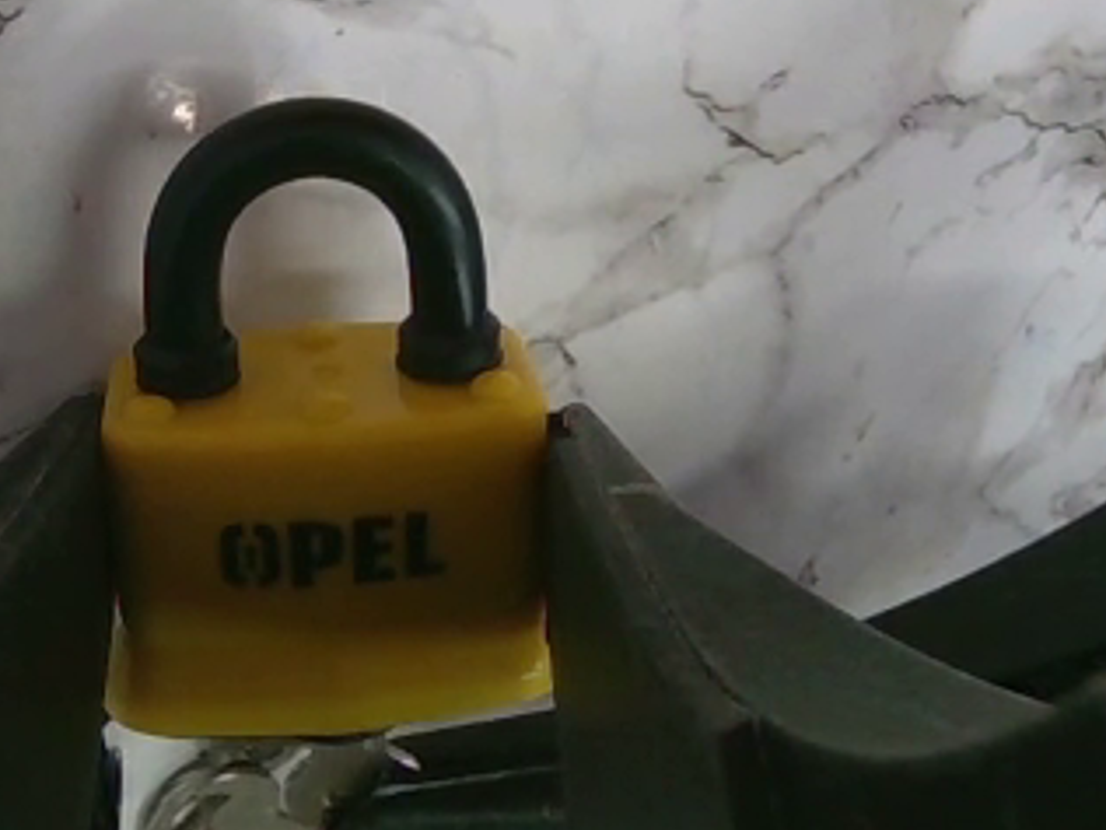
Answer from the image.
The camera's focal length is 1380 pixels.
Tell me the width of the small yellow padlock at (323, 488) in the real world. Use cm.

Just about 4.2 centimetres.

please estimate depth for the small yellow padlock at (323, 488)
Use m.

It's 0.131 metres away.

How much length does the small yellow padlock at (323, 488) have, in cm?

around 6.4 centimetres

